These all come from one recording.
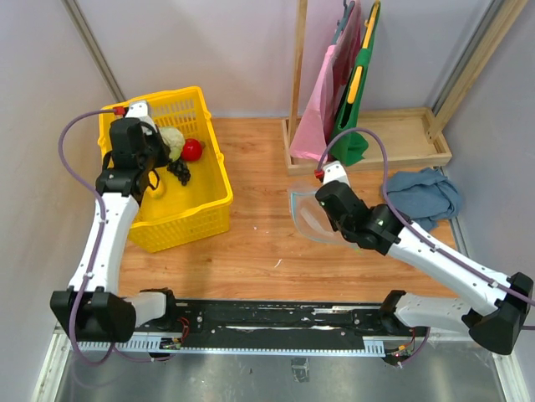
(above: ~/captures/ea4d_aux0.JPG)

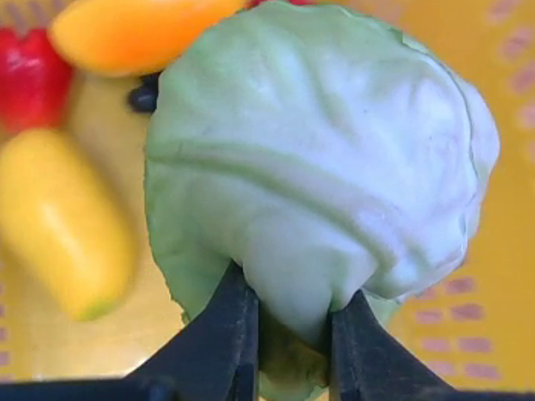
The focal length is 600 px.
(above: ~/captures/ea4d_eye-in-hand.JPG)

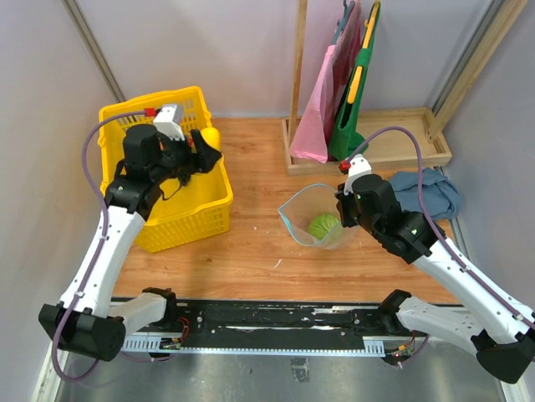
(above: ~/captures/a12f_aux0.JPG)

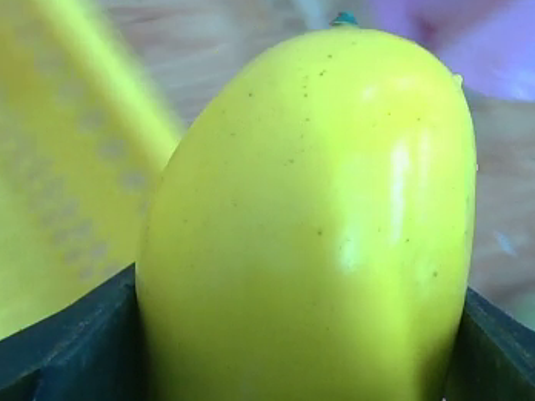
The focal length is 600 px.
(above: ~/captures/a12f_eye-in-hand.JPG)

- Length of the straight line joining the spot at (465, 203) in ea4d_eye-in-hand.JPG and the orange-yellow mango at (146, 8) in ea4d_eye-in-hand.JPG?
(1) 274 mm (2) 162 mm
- 1
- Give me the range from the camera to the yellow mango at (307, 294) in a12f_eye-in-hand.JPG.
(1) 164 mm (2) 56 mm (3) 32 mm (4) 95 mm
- 4
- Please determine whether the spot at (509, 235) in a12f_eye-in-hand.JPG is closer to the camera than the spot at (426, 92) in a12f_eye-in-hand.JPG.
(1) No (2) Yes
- 1
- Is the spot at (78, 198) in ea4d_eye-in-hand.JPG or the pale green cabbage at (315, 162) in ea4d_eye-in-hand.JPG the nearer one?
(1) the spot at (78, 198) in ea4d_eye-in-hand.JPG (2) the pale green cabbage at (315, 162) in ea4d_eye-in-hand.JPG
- 2
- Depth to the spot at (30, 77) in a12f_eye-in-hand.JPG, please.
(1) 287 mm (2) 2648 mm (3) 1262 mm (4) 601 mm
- 1
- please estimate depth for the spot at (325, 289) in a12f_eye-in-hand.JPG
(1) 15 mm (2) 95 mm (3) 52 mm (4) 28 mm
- 2
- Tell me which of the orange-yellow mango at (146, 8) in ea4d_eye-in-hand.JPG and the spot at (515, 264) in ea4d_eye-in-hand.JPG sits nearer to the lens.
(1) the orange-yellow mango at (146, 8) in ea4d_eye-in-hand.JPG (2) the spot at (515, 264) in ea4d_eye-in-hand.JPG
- 2
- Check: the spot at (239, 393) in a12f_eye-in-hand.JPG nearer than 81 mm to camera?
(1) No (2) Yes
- 1
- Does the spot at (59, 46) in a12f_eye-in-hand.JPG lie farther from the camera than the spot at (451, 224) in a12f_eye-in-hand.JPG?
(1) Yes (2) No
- 1
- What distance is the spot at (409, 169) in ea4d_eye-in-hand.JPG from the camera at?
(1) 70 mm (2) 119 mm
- 2
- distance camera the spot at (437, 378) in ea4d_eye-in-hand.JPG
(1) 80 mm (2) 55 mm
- 1
